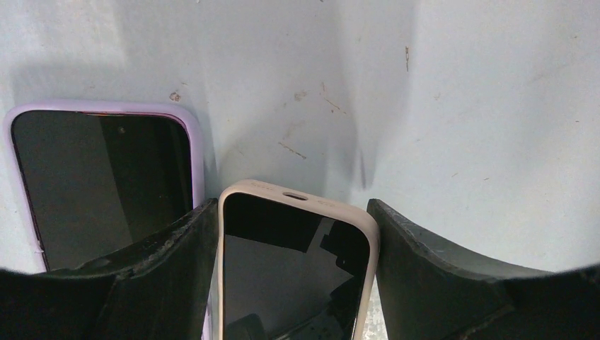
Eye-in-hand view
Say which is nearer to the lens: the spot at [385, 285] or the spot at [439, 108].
That's the spot at [385, 285].
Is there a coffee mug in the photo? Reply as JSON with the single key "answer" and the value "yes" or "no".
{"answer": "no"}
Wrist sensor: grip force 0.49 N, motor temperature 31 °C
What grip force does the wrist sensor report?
0.49 N
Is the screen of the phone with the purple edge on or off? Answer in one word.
Off
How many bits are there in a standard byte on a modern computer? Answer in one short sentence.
A standard byte has eight bits.
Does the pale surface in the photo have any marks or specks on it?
Yes, it has several small brownish marks and specks.
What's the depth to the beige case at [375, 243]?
The camera is 12.6 cm from the beige case at [375, 243].
